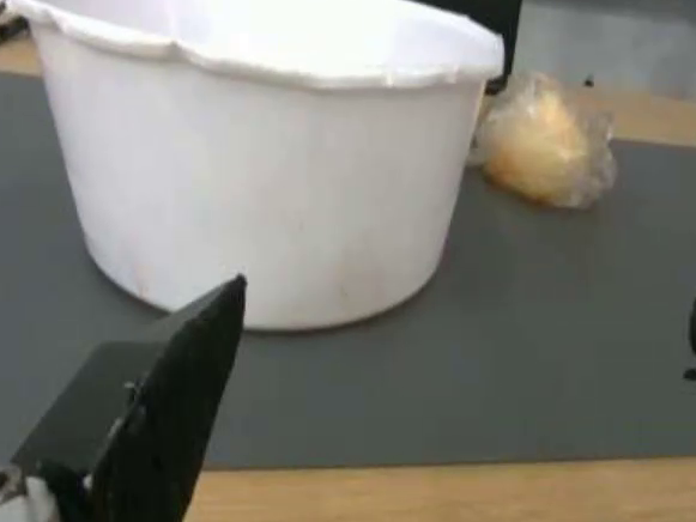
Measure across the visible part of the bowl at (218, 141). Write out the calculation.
Actual span ≈ 17.3 cm
Endpoints: (49, 107), (458, 190)
Apparent span = √((458 − 49)² + (190 − 107)²) = 417 px
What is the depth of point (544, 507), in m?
0.201
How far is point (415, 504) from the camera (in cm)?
19.4
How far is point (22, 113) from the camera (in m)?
0.410
